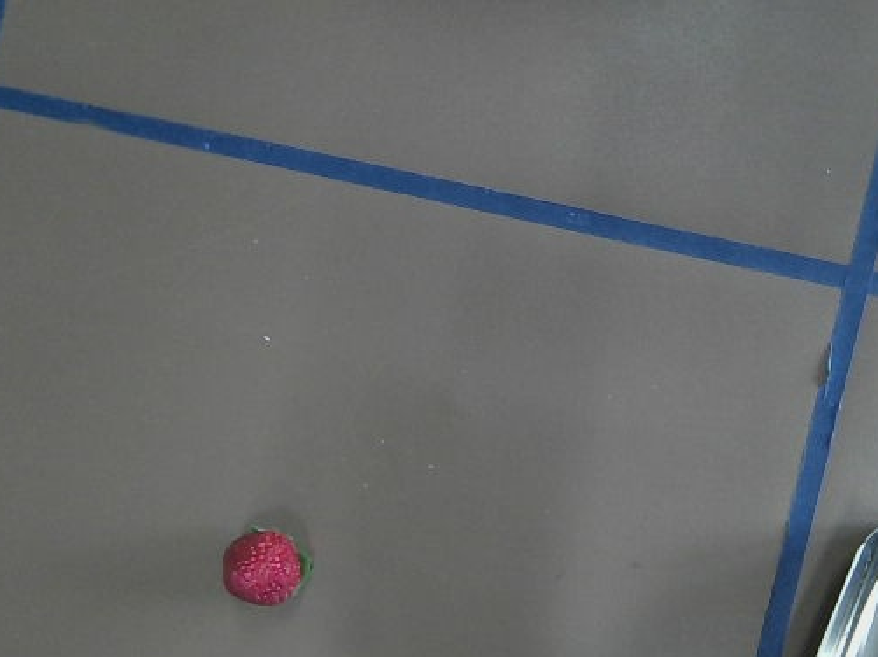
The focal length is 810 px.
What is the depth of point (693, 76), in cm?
34.1
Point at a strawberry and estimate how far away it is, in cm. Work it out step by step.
Pixel: (261, 568)
Endpoints: (226, 548), (300, 585)
Span in the image = √((300 - 226)² + (585 - 548)²) = 83 px
True span ≈ 3.3 cm
Depth = focal length × true span / span in the image = 810 × 3.3 / 83 = 32.2 cm
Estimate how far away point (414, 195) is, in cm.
34.9
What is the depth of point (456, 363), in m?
0.348
